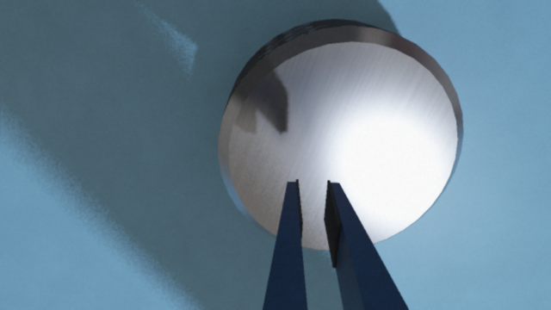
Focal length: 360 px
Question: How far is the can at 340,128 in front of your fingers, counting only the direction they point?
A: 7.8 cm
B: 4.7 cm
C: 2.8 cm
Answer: C

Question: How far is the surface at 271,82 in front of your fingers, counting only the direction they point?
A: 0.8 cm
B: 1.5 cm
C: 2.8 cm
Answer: C

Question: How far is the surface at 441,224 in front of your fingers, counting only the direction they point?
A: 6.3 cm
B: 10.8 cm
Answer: A

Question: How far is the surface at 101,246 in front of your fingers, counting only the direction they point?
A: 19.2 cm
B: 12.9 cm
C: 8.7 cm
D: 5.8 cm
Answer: D

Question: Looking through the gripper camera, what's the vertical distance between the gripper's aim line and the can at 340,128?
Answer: 0.9 cm up

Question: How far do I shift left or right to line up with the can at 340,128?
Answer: 1.1 cm right

